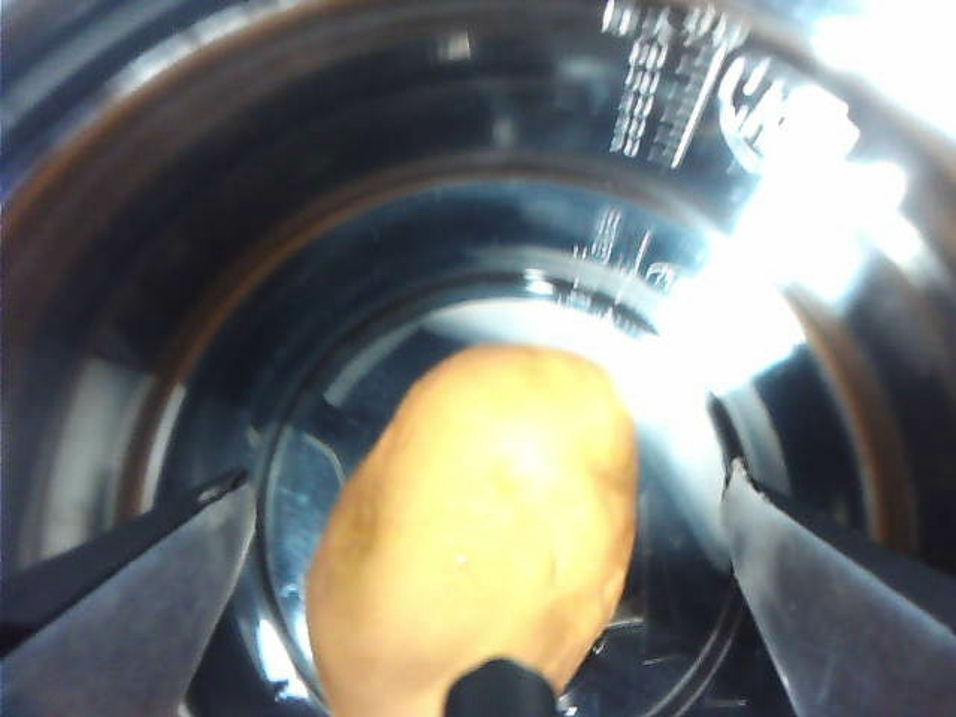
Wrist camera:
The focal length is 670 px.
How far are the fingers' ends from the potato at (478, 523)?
Around 0.021 metres to the potato at (478, 523).

